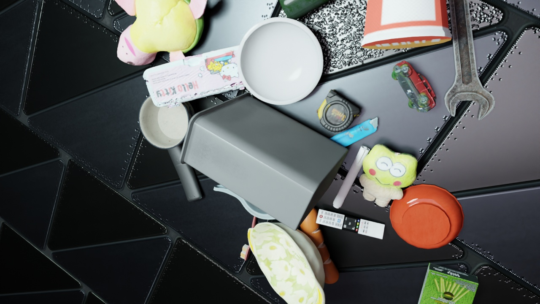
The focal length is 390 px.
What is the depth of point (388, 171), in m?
0.65
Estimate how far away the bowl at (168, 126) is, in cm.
79.7
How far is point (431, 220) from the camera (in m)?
0.66
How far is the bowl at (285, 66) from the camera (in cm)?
68.2
